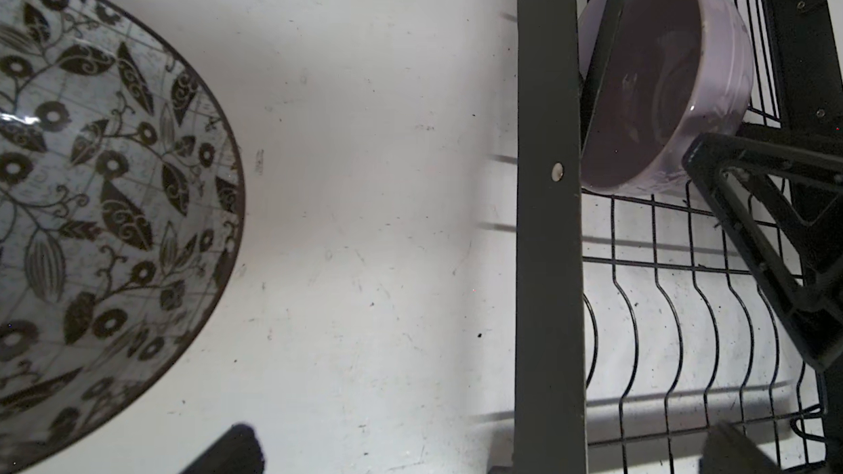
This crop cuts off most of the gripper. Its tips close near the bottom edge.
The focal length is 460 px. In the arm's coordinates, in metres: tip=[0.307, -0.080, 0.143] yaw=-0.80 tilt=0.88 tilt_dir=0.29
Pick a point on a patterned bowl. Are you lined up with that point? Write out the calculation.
Patterned bowl: at (6, 209)
Going straight down, the gripper lands at: (330, 382)
Error right in the picture ≈ -0.108 m
Error up in the picture ≈ 0.055 m
Picture right, in the arm's axes = (cos(yaw), sin(yaw)) = (cos(-0.80), sin(-0.80)) = (0.697, -0.717)
Picture up, in the arm's axes = (-sin(yaw), cos(yaw)) = (0.717, 0.697)
Move = error right × picture right + error up × picture up = -0.108 × (0.697, -0.717) + 0.055 × (0.717, 0.697) = (-0.036, 0.116) m
Goal = tip + move = (0.307, -0.080) + (-0.036, 0.116) = (0.271, 0.036) m
Length of the move = √((-0.036)² + 0.116²) = 0.121 m
Lined up (within 0.02 m)? 0.121 ≥ 0.02, so no
